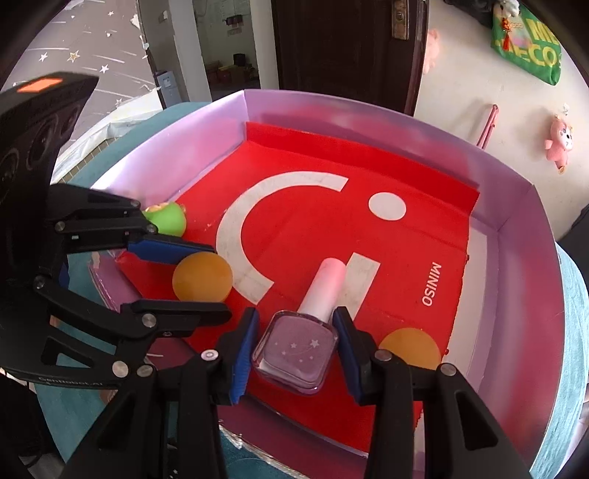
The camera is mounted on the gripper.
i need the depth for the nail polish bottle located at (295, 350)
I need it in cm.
About 9.6 cm from the camera.
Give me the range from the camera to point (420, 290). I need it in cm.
13.1 cm.
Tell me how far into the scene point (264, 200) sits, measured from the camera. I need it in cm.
About 18.7 cm from the camera.
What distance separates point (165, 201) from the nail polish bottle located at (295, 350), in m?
I get 0.189 m.
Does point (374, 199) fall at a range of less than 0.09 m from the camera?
nope
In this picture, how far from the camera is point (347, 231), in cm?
Around 16.3 cm.
